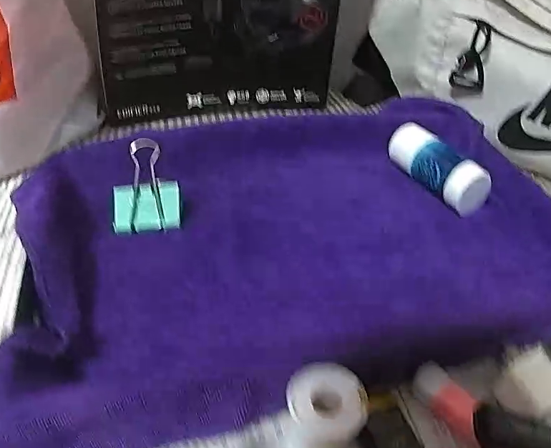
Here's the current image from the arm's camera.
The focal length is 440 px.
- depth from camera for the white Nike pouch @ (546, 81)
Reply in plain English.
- About 321mm from the camera.
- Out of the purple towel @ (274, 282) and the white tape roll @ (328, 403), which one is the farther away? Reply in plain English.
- The purple towel is further away.
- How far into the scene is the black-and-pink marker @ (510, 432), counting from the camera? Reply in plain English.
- The camera is 142mm from the black-and-pink marker @ (510, 432).
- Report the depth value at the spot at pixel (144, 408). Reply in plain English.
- Roughly 147mm from the viewpoint.
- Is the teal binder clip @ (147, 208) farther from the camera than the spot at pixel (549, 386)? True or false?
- True.
